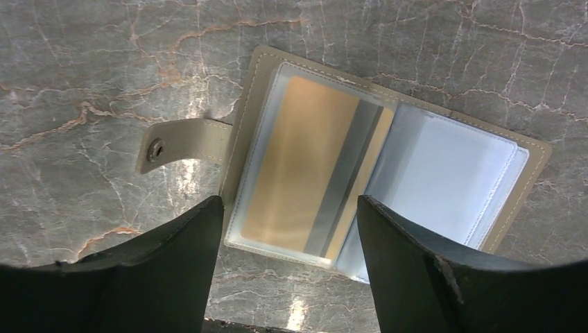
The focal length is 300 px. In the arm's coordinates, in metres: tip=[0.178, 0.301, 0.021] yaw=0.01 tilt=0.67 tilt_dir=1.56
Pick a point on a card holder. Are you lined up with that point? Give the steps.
Card holder: pixel (388, 132)
Spot straight below the gripper: (290, 198)
Offset right in the image ≈ 0.048 m
Offset up in the image ≈ 0.035 m
Image right, in the arm's axes = (cos(yaw), sin(yaw)) = (cos(0.01), sin(0.01)) = (1.000, 0.010)
Image up, in the arm's axes = (-sin(yaw), cos(yaw)) = (-0.010, 1.000)
Move = offset right · image right + offset up · image up = 0.048 · (1.000, 0.010) + 0.035 · (-0.010, 1.000) = (0.048, 0.035) m
Target = tip + move = (0.178, 0.301) + (0.048, 0.035) = (0.226, 0.336) m
Length of the move = √(0.048² + 0.035²) = 0.059 m
Lined up (within 0.02 m)? 0.059 ≥ 0.02, so no
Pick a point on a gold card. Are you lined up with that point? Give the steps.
Gold card: pixel (305, 159)
Spot straight below the gripper: (290, 198)
Offset right in the image ≈ 0.007 m
Offset up in the image ≈ 0.020 m
Image right, in the arm's axes = (cos(yaw), sin(yaw)) = (cos(0.01), sin(0.01)) = (1.000, 0.010)
Image up, in the arm's axes = (-sin(yaw), cos(yaw)) = (-0.010, 1.000)
Move = offset right · image right + offset up · image up = 0.007 · (1.000, 0.010) + 0.020 · (-0.010, 1.000) = (0.007, 0.020) m
Target = tip + move = (0.178, 0.301) + (0.007, 0.020) = (0.185, 0.321) m
Length of the move = √(0.007² + 0.020²) = 0.021 m
Lined up (within 0.02 m)? 0.021 ≥ 0.02, so no
